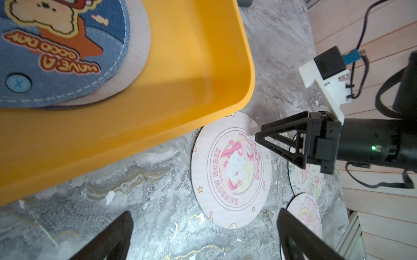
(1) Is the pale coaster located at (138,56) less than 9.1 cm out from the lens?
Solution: No
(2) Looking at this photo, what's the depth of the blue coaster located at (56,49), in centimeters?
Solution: 12.6 cm
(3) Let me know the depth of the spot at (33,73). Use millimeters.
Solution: 118 mm
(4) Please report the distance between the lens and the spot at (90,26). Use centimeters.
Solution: 14.0 cm
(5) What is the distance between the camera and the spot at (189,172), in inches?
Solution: 7.8 in
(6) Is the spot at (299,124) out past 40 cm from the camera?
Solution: No
